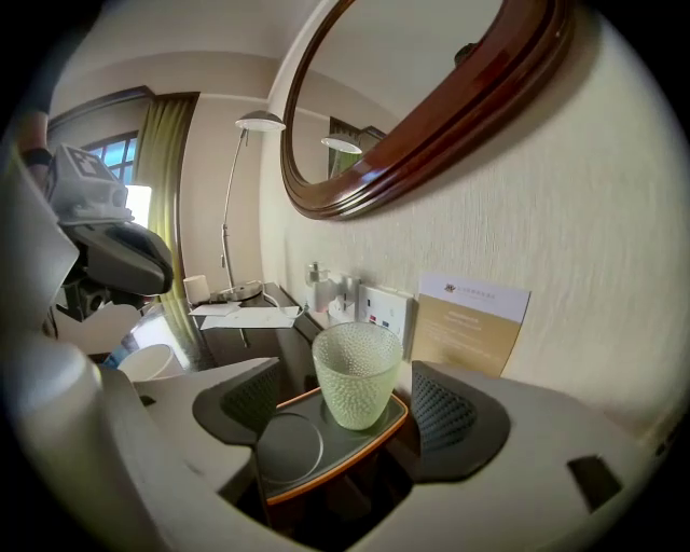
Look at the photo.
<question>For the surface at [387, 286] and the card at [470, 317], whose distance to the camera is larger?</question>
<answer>the surface at [387, 286]</answer>
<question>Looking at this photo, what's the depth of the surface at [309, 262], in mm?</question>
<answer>approx. 401 mm</answer>
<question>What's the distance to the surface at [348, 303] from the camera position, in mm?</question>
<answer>approx. 270 mm</answer>
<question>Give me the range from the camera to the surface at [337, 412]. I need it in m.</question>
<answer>approx. 0.129 m</answer>
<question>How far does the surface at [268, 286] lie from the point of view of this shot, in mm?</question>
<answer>approx. 689 mm</answer>
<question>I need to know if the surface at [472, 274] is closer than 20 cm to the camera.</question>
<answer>yes</answer>
